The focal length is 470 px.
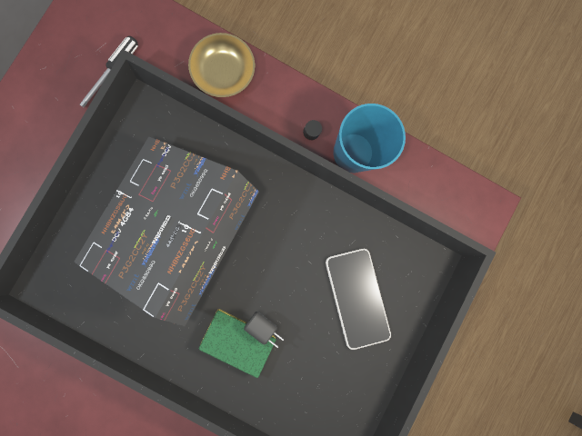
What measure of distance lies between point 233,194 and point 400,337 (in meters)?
0.353

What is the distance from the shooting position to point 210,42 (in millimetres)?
722

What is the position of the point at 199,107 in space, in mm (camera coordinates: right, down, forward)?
(-137, -165, 696)

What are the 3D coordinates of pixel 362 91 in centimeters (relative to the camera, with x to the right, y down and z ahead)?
(25.5, -45.7, 171.7)

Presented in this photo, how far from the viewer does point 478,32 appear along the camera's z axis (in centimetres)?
179.0

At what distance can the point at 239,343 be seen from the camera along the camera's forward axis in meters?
0.679

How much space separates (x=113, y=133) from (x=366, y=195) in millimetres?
396

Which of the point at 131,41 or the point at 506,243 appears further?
the point at 506,243

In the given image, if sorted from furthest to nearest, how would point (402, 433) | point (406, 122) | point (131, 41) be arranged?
1. point (406, 122)
2. point (131, 41)
3. point (402, 433)

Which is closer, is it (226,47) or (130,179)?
(130,179)

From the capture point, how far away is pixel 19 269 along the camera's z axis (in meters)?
0.660

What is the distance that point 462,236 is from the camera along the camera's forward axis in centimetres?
68.4

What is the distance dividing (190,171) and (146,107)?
0.603 ft

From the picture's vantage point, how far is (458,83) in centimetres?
176.4

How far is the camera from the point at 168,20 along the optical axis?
0.734 metres

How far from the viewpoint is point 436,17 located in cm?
177.4

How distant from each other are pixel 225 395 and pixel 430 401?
3.862ft
